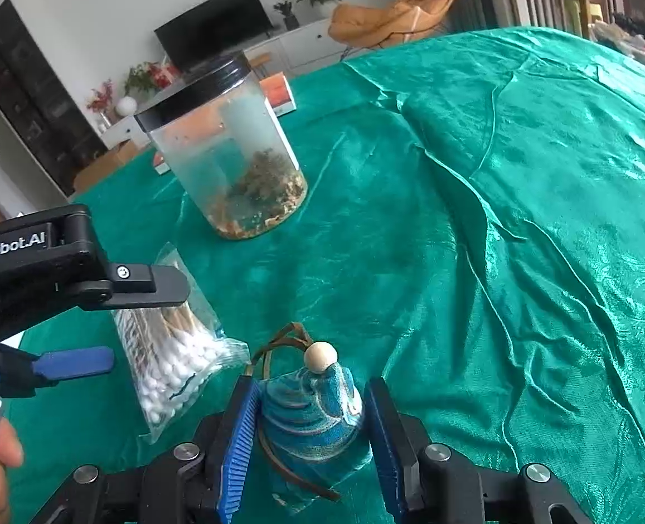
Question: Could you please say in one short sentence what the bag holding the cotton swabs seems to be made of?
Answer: The bag seems to be made of clear plastic.

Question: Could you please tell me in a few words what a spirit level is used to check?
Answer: Whether a surface is level

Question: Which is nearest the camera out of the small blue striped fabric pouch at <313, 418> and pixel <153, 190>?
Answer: the small blue striped fabric pouch at <313, 418>

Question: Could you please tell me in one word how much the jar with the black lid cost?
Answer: Unknown

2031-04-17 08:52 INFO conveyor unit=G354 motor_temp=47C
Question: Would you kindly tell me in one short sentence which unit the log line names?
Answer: The log line names unit G354.

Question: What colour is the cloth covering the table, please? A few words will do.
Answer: Shiny green

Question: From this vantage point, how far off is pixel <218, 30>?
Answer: 2232 mm

